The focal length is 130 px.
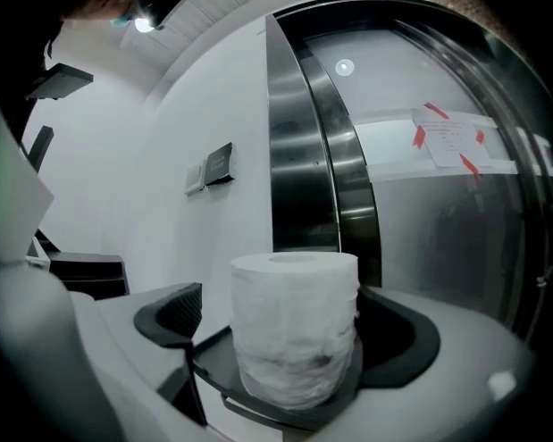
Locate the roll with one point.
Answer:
(295, 328)

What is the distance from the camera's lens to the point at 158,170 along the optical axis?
0.50 m

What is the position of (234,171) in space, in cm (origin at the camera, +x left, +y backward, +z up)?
(9.0, -27.3, 10.6)

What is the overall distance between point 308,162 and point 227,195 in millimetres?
190

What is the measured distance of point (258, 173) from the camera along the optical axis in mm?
245

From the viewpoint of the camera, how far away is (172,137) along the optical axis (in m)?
0.49

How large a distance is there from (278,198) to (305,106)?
0.15m

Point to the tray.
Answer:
(256,409)

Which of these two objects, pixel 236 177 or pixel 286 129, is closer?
pixel 286 129

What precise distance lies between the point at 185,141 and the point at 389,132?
0.70 metres

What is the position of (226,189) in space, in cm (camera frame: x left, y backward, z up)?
(10.9, -28.0, 6.8)

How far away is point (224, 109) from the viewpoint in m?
0.34

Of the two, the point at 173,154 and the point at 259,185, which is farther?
the point at 173,154

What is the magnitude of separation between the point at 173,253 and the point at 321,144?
46.4 centimetres

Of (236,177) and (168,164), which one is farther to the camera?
(168,164)

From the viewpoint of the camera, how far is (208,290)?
0.27m

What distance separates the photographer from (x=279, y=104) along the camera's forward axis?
18.4 cm

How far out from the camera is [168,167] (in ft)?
1.47

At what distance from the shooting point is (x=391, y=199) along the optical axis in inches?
11.20
